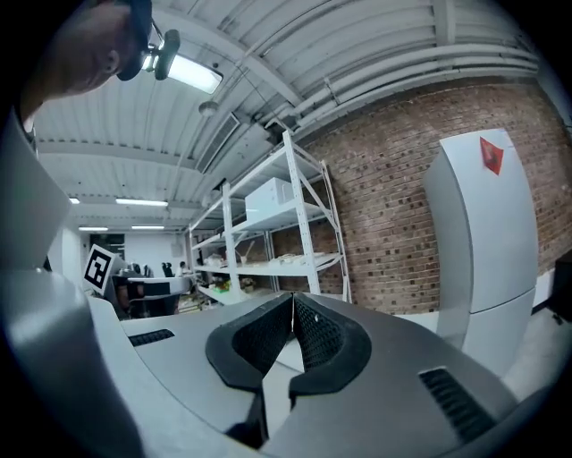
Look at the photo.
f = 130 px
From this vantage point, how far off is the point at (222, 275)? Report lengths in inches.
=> About 100.9 in
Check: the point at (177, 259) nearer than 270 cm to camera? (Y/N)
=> N
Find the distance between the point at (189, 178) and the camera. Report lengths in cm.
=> About 251.2 cm
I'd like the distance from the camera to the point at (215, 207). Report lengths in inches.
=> About 67.0 in
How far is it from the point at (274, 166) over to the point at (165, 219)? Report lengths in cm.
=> About 592.3 cm
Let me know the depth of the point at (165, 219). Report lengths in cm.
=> About 433.5 cm
